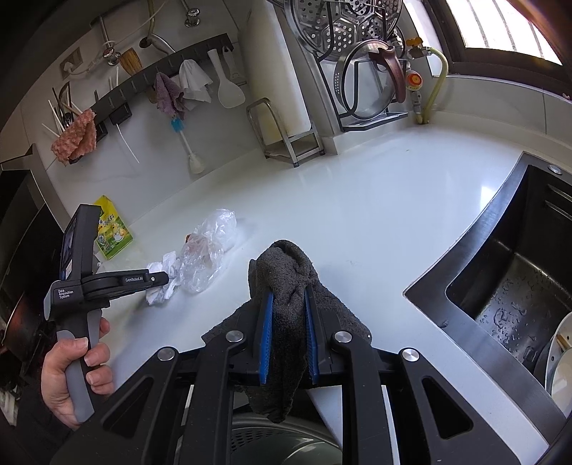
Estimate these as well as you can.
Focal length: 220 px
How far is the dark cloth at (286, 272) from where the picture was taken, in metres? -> roughly 0.121 m
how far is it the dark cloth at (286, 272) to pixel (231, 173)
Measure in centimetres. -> roughly 57.3 cm
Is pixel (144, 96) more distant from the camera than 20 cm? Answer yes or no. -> yes
